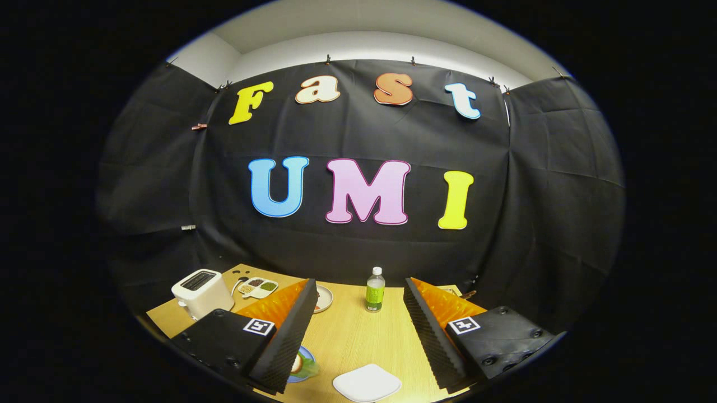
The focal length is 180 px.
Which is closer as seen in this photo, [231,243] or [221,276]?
[221,276]

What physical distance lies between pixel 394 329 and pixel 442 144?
88.3 cm

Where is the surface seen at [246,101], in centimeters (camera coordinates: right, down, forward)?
(-72.2, -75.9, 76.7)

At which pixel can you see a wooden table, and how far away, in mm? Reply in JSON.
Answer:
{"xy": [347, 336], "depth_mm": 424}

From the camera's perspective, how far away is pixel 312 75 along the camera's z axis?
74.1 cm

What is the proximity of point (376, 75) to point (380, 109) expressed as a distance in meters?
0.292

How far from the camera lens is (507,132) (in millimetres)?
726

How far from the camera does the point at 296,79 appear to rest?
2.446ft

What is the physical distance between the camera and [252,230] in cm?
84.7

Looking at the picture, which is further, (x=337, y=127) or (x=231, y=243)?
(x=231, y=243)

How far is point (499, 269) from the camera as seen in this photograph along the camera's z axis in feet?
2.406

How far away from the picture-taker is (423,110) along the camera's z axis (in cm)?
75.2

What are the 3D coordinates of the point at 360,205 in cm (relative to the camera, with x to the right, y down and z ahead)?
(-1.4, -1.4, 79.3)

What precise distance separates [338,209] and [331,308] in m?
0.475

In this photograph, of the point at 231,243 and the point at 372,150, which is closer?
the point at 372,150

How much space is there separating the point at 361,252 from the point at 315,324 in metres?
0.431

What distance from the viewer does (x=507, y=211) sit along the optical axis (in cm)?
74.2

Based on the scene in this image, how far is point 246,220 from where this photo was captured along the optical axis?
84.3 centimetres
